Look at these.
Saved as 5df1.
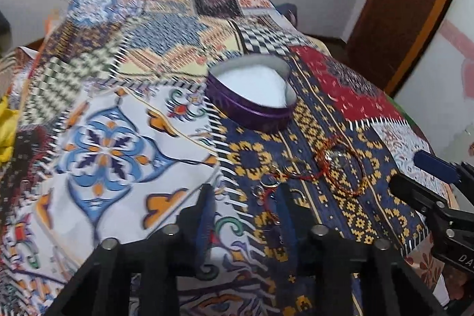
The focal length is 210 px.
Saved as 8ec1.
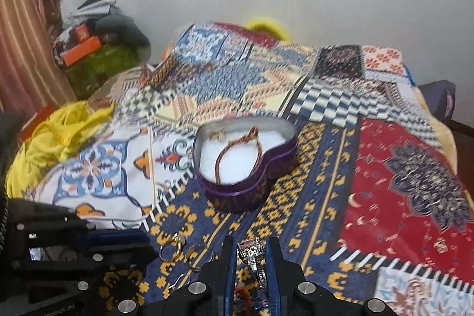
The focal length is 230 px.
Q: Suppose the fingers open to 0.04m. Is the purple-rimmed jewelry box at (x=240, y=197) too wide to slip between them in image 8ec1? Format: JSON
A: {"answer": true}
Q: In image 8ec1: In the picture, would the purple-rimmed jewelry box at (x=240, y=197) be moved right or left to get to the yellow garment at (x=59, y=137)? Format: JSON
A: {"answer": "left"}
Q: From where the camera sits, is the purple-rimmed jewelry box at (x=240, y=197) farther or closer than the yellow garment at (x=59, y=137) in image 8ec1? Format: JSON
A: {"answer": "closer"}
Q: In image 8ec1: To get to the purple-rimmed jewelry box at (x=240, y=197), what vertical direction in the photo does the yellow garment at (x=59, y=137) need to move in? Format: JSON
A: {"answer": "down"}
